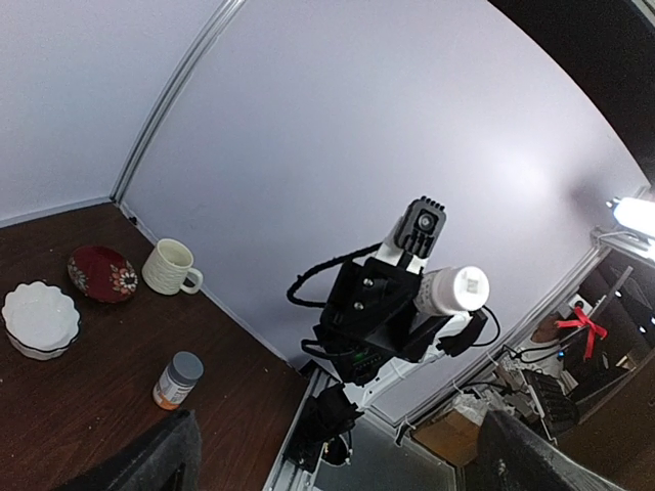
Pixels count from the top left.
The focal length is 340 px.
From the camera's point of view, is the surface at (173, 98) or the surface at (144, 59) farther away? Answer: surface at (173, 98)
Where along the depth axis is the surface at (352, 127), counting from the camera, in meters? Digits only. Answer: 0.704
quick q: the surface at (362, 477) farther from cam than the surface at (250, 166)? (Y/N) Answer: N
